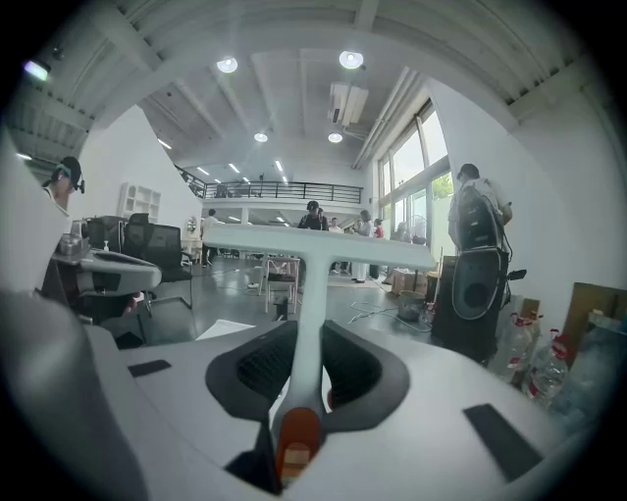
1. Tell me if pixel x=421, y=333 is beyond 2 meters from the camera. Answer yes or no.
No
2. Work out how far pixel x=288, y=207 is from the camera's viewpoint. Give it in meters.
5.94 meters
3. What's the camera depth reading for pixel x=391, y=123, in meters?
3.15 meters
4. What's the camera depth reading for pixel x=390, y=161, in meters?
4.07 meters
5. Compute the depth of pixel x=230, y=159 in camera coordinates. Give it in meters.
5.55 meters
6. What's the spatial distance between pixel x=391, y=123 and pixel x=230, y=291, in meters?
5.69 meters
